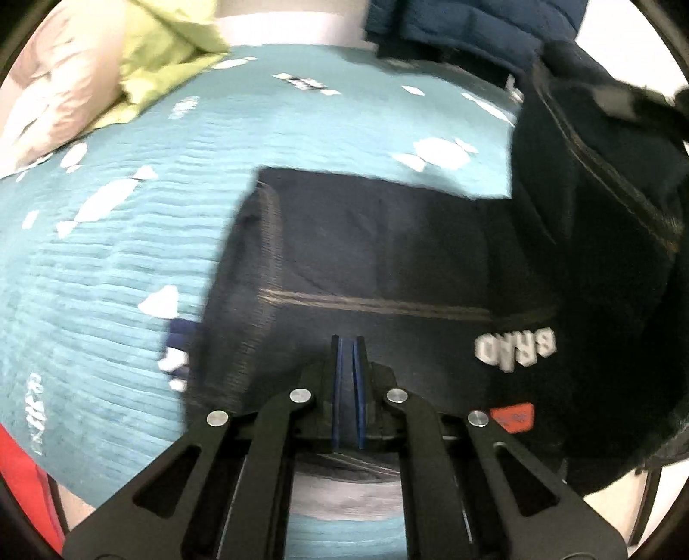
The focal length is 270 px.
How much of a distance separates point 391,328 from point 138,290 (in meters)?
0.24

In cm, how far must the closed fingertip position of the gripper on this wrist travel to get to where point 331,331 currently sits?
6.8

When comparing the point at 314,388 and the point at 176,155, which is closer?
the point at 314,388

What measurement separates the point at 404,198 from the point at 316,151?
146 mm

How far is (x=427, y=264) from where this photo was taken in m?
0.24

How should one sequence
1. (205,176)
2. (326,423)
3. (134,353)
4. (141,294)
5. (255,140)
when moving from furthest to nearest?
1. (255,140)
2. (205,176)
3. (141,294)
4. (134,353)
5. (326,423)

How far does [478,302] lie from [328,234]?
0.15m

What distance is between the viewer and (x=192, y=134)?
325mm

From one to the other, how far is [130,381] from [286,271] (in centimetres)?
17.6

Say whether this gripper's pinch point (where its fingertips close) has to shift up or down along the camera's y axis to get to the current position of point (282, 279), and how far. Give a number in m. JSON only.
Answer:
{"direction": "up", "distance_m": 0.033}

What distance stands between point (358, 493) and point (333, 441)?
0.461 feet

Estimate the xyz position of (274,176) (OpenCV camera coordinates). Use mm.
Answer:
(-77, -109, 265)

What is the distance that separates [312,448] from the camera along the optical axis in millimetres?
65

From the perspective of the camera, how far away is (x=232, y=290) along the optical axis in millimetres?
202

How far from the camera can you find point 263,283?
0.683ft

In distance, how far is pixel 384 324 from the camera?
20.6 cm

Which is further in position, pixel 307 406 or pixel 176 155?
pixel 176 155

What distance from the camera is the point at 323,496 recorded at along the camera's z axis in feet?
0.47

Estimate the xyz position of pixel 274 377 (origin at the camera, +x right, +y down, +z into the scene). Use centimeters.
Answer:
(-5.0, 7.1, 17.1)

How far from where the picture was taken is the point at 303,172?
0.892 ft

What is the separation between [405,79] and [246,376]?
0.78m

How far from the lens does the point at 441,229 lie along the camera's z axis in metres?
0.26

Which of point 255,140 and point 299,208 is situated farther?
point 255,140

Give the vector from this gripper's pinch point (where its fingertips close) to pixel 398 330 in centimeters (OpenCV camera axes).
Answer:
(4.2, 0.8, 7.4)

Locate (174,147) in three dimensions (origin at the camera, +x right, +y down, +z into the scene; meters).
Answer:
(-0.261, -0.197, 0.305)

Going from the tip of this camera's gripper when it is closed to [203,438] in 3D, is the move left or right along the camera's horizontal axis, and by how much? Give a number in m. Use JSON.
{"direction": "left", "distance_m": 0.039}

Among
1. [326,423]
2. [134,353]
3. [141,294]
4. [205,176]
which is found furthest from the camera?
[205,176]
